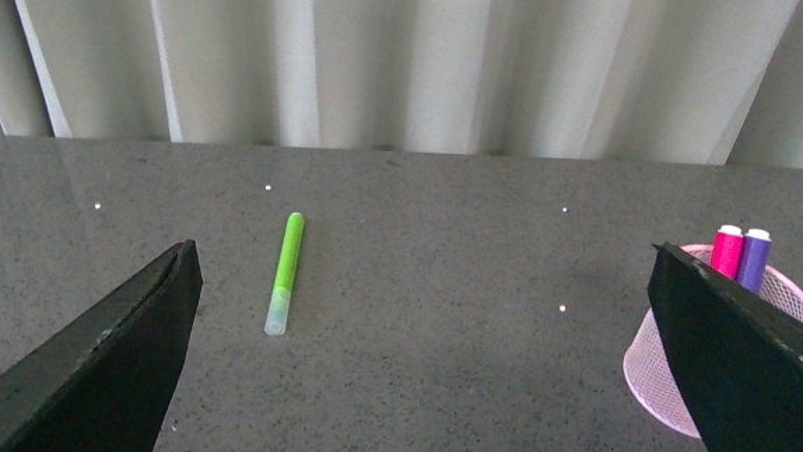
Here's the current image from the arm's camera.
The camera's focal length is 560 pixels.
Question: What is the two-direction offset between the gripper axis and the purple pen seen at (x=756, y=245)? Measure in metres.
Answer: Move the gripper 0.239m right and 0.161m down.

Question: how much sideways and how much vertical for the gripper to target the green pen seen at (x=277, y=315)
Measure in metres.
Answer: Adjust 0.080m left and 0.265m down.

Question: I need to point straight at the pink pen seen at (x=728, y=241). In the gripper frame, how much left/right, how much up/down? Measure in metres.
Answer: The gripper should go 0.230m right and 0.168m down.

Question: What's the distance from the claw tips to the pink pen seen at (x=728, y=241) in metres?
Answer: Approximately 0.354m.

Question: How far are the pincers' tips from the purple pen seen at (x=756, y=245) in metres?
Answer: Around 0.349m, I'd say.

